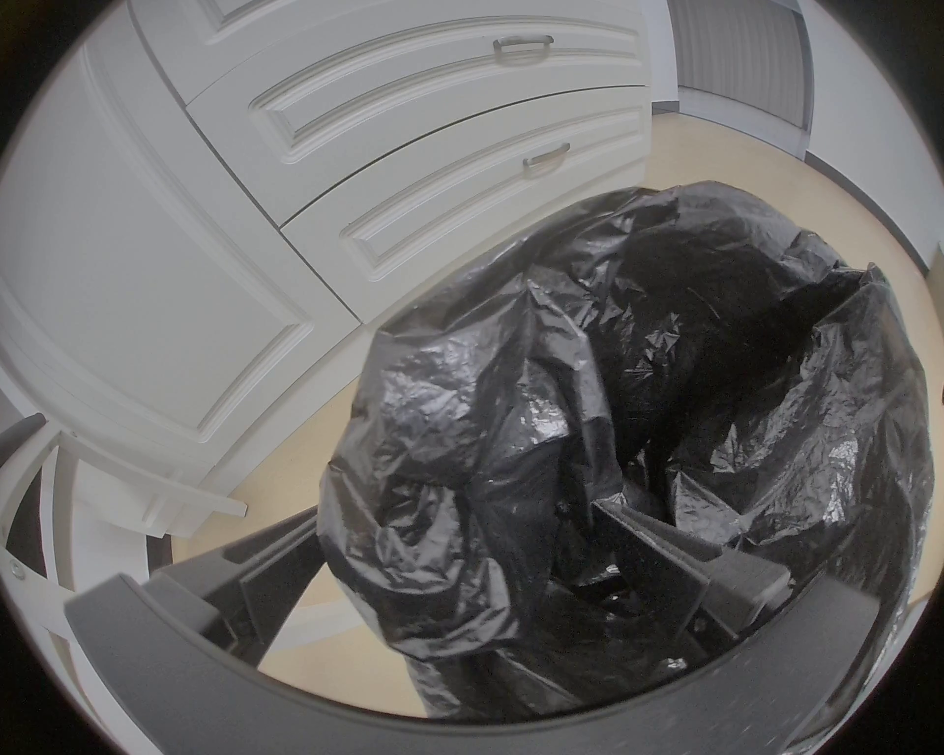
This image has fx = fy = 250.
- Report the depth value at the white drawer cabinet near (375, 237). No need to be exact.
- 294 millimeters
